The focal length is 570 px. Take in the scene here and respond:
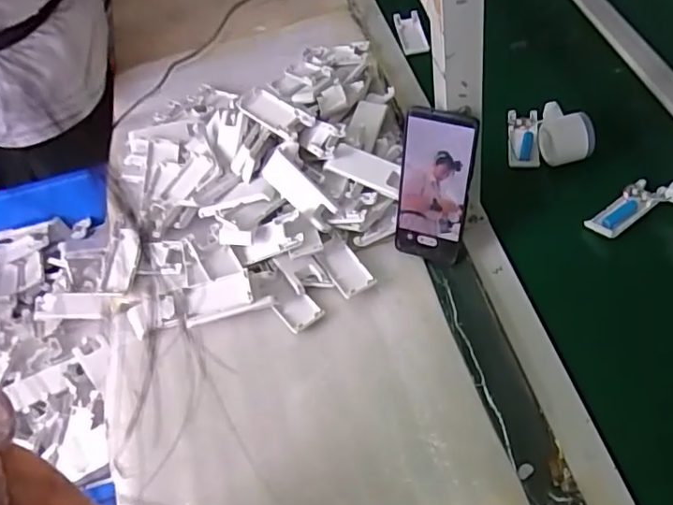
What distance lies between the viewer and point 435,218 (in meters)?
0.621

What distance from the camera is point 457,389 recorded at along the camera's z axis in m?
0.539

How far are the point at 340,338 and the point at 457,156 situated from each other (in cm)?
22.7

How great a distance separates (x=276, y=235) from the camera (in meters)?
0.659

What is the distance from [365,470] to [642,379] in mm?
454

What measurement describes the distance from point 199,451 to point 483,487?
280 mm

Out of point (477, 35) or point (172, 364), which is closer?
point (477, 35)

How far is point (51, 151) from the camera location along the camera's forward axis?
0.915 m

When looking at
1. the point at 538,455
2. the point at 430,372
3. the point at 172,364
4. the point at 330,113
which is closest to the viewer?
the point at 538,455

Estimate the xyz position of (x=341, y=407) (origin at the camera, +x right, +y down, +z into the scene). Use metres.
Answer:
(0.005, 0.156, 0.562)

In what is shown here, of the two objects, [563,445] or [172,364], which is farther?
[172,364]

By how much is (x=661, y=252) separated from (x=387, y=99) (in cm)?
40.3

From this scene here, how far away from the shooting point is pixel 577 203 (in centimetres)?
66.8

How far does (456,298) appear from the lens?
23.99 inches

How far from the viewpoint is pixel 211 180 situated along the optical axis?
0.721 m

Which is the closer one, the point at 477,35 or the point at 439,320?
the point at 477,35

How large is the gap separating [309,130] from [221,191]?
0.128 metres

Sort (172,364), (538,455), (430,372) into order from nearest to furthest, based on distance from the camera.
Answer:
(538,455)
(430,372)
(172,364)

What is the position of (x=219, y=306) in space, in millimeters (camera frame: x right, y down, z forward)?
(-122, 58, 623)

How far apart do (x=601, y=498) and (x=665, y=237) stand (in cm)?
34.9

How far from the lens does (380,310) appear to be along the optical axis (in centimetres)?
62.3

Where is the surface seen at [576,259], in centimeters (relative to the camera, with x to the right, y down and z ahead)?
(30.7, 0.8, 69.3)

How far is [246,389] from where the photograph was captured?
60.1 cm
